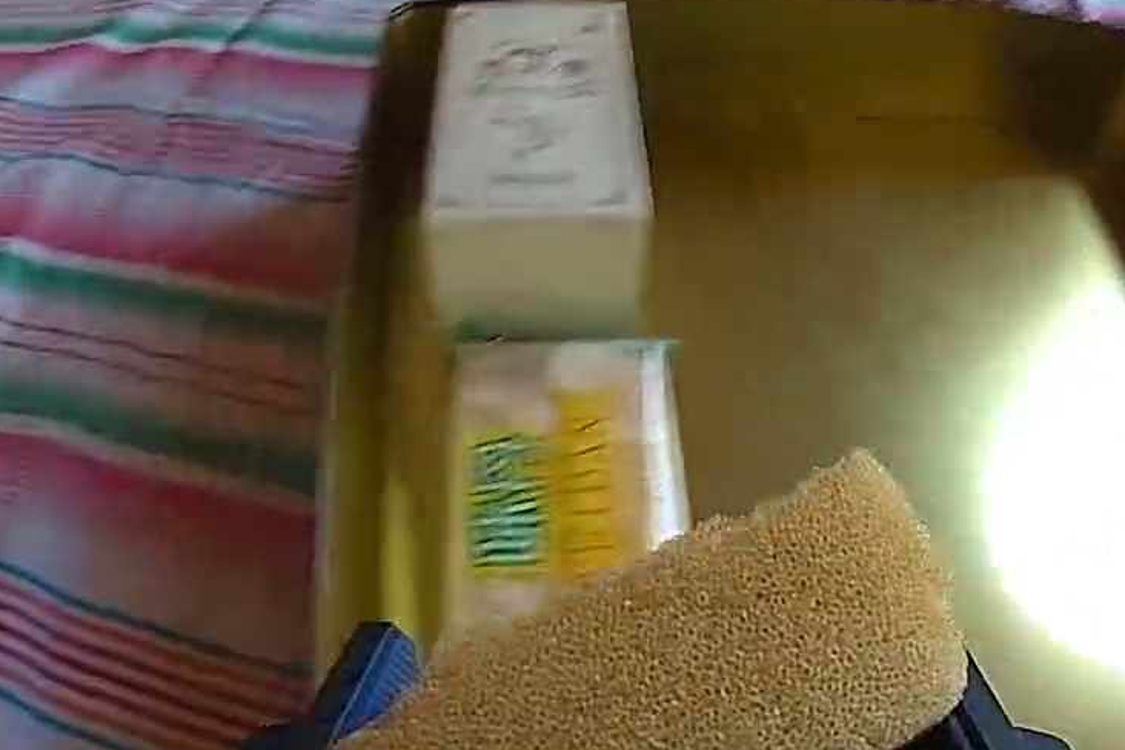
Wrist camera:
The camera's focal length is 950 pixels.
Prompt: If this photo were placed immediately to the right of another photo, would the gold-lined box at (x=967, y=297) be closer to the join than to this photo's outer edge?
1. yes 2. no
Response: 2

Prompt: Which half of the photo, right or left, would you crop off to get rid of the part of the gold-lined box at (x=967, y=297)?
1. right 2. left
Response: 1

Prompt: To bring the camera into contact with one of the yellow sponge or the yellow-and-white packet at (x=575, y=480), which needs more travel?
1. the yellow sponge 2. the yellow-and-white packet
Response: 2

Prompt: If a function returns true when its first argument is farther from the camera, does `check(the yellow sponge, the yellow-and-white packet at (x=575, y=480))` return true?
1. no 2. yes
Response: 1

